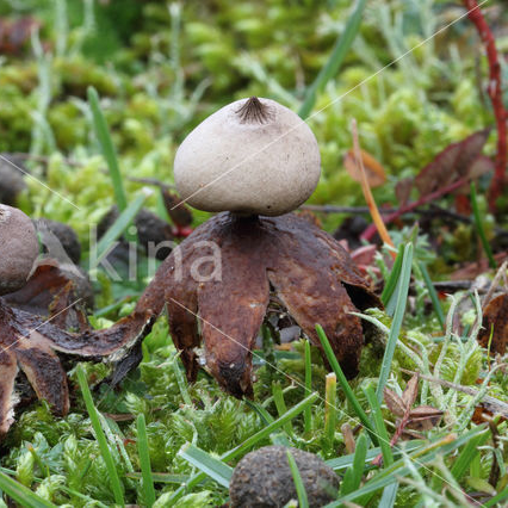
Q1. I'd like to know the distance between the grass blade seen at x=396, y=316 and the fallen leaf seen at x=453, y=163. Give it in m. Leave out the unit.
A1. 0.055

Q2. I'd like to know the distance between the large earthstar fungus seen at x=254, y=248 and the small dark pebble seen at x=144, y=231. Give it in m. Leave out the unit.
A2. 0.046

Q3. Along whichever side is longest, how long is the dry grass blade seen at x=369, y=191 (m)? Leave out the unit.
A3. 0.019

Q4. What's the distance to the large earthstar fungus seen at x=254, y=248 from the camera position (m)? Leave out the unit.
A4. 0.118

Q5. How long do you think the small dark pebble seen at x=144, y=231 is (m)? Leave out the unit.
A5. 0.011

